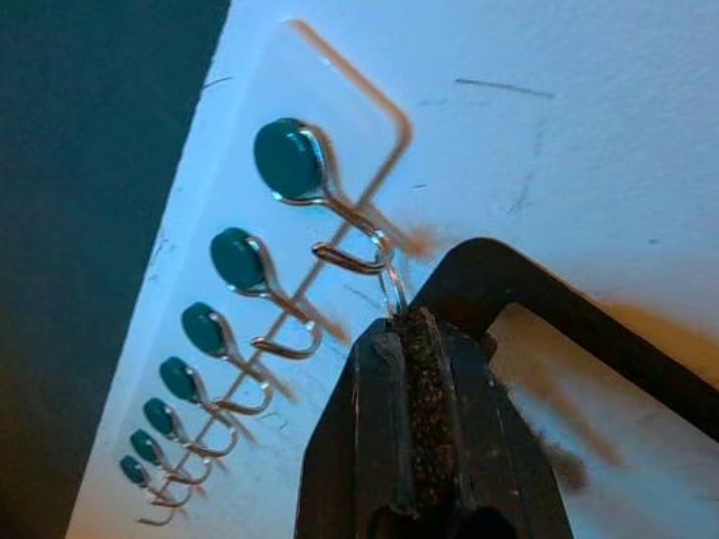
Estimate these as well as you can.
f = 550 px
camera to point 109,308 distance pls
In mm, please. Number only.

228

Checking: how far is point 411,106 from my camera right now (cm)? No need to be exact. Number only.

11

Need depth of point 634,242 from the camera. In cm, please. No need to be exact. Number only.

10

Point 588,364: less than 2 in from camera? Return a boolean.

false

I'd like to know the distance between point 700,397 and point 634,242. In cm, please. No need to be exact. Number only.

3

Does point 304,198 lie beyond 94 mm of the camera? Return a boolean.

true

